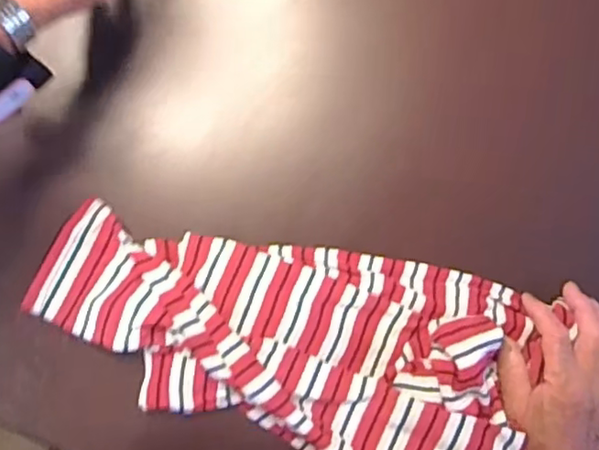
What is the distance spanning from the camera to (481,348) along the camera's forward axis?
0.52 meters

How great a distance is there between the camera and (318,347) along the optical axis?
1.775ft

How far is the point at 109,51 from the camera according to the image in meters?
0.56

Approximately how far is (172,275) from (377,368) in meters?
0.20

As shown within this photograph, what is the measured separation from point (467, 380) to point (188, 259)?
255 mm

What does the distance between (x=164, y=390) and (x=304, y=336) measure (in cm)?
12.6

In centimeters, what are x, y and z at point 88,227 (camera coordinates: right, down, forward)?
(-18.2, 0.1, 54.5)

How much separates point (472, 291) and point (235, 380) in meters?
0.22

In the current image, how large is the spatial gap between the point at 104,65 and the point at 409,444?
0.43m

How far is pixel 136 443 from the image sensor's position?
56.1 cm

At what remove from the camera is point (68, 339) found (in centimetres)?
55.4

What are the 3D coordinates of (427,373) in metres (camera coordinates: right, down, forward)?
(0.108, 0.124, 0.525)

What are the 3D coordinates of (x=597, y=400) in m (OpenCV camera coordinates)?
(0.255, 0.150, 0.527)

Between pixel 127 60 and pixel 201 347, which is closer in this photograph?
pixel 201 347

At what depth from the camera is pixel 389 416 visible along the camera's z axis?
0.53 metres

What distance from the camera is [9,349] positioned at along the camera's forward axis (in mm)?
541

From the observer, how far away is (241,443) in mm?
578

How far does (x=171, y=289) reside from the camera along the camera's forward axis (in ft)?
1.71

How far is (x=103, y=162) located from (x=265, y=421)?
0.939 ft
